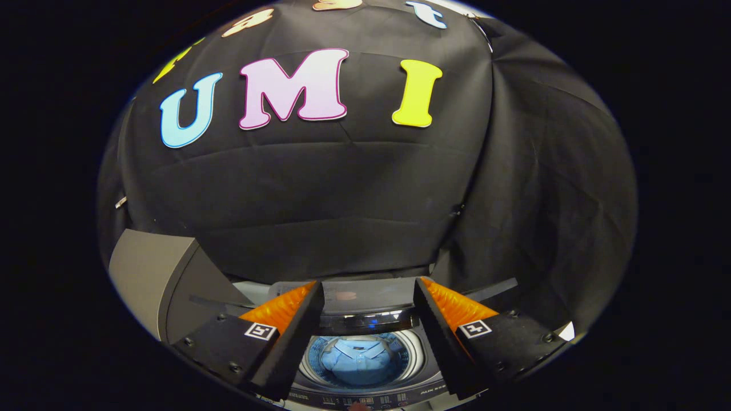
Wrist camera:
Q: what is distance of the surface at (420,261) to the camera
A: ~110.5 cm.
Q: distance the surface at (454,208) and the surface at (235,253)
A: ~119.8 cm.
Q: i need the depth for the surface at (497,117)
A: ~52.0 cm.
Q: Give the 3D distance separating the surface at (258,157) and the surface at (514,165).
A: ~95.0 cm.
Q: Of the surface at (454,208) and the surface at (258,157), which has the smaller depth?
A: The surface at (258,157).
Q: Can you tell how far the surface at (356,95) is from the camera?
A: ~48.7 cm.
